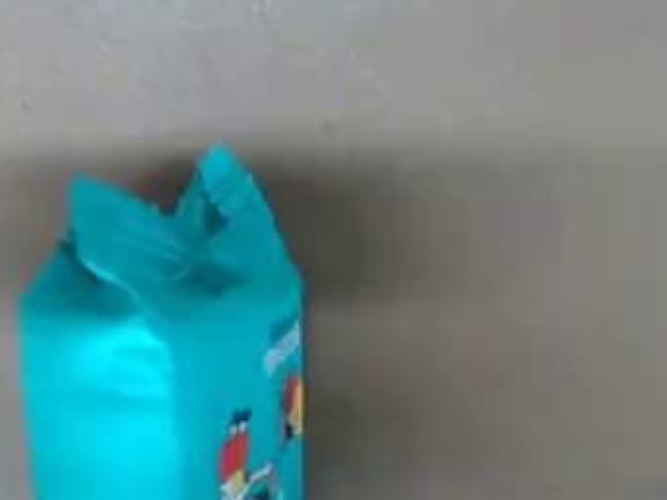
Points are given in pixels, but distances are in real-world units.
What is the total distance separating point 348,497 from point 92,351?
8.1cm

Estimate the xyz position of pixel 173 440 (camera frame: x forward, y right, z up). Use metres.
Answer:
(0.106, -0.023, -0.028)

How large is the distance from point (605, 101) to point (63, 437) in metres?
0.120

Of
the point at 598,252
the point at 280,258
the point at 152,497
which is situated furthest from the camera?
the point at 598,252

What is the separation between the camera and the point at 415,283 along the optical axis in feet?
0.517

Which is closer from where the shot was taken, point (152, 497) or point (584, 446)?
point (152, 497)

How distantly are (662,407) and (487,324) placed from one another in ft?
0.149

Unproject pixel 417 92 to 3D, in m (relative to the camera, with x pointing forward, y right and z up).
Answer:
(0.151, 0.016, 0.030)

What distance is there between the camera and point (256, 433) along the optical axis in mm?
126

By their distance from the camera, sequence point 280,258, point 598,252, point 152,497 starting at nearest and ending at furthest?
point 152,497 < point 280,258 < point 598,252

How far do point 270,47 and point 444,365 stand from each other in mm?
74

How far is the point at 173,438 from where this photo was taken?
10.6 centimetres

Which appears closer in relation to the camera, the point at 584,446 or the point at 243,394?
the point at 243,394

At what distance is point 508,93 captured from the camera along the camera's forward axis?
153 millimetres

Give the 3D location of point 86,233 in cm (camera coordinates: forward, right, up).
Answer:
(10.6, -3.6, 0.2)

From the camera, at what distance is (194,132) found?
14.6 cm

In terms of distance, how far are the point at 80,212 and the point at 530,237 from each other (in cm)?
9.3

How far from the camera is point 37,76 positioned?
141 millimetres

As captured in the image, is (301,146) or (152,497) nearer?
(152,497)

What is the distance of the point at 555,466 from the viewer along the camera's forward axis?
0.170 m

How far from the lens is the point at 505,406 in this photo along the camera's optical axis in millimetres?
165

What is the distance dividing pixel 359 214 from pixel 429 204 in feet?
0.046

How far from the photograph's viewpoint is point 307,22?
0.478 feet
